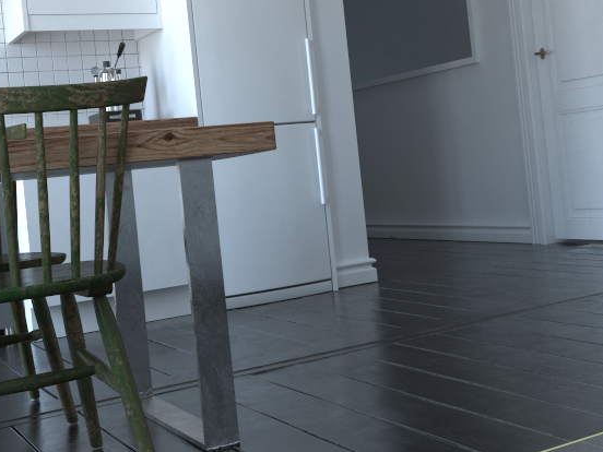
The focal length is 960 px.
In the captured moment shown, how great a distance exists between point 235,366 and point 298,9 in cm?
207

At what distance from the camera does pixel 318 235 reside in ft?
15.0

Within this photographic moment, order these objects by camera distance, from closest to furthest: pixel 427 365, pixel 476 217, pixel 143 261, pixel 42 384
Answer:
1. pixel 42 384
2. pixel 427 365
3. pixel 143 261
4. pixel 476 217

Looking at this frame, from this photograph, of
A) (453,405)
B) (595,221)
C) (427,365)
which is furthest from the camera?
(595,221)

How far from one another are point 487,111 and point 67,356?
132 inches

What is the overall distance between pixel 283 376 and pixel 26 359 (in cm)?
75

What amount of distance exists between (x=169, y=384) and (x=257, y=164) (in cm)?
168

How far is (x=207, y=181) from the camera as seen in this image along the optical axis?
2.19 metres

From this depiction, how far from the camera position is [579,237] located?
18.1 ft

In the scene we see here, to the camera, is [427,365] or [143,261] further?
[143,261]

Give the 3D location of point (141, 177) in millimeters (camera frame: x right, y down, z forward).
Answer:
(-692, -213, 4192)

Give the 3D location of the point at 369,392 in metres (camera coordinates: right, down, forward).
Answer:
(0.18, 0.44, 2.58)

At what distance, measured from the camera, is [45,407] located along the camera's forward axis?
280 cm

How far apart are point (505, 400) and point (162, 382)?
1.10m

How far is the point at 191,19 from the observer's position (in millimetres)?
4283

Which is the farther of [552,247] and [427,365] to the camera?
[552,247]

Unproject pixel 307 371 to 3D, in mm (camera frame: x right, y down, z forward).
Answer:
(19, 432, 2913)

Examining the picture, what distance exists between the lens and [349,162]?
4750 mm

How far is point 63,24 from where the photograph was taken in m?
4.34

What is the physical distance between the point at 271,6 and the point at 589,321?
2.13 metres

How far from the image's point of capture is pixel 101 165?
189 cm

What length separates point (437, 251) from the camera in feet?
19.4
